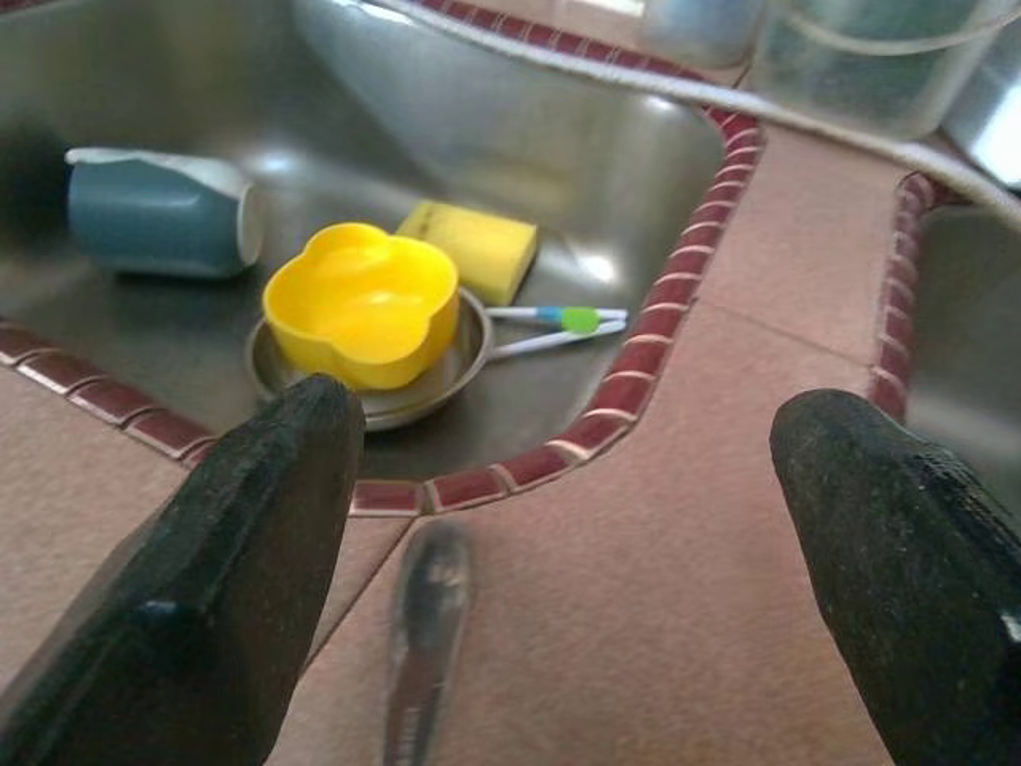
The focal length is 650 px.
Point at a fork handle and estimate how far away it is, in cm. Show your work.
Pixel: (418, 631)
Edges: (391, 639), (457, 650)
Size in the image = √((457 − 391)² + (650 − 639)²) = 67 px
Actual size ≈ 1.4 cm
Distance from the camera = focal length × actual size / size in the image = 650 × 1.4 / 67 = 13.6 cm
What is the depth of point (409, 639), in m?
0.137
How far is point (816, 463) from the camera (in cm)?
8.8
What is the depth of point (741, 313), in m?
0.227
